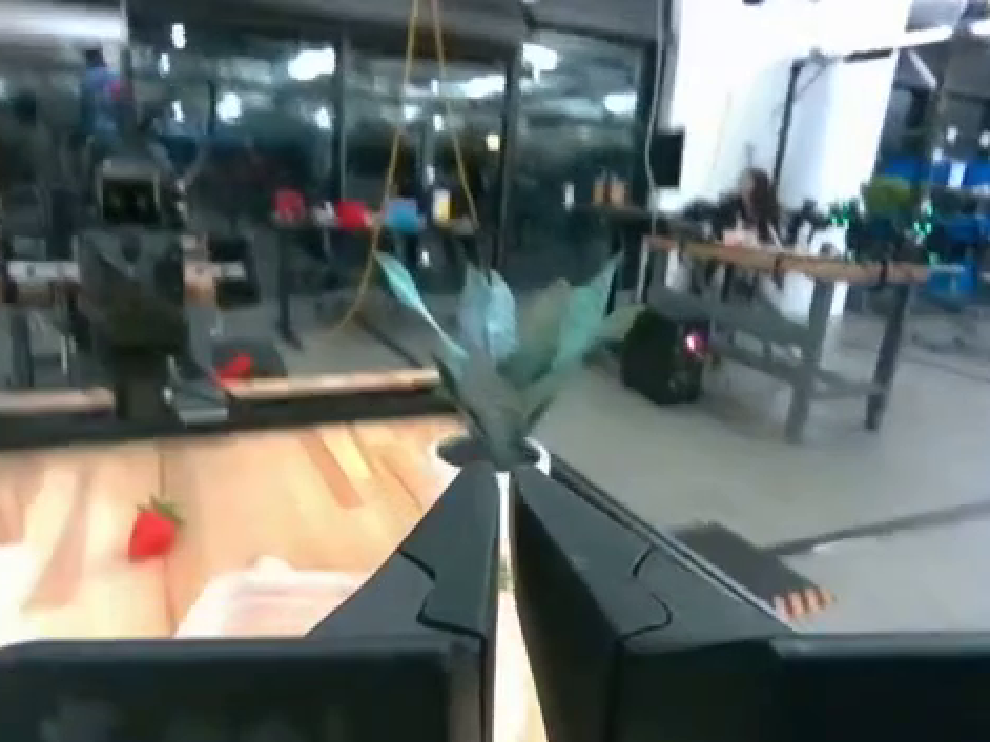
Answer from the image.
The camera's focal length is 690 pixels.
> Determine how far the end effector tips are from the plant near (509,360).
15.4 inches
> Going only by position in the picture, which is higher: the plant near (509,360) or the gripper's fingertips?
the plant near (509,360)
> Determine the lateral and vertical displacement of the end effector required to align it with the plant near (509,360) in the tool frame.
right by 1.2 inches, down by 4.3 inches
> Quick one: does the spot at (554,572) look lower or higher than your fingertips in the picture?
lower
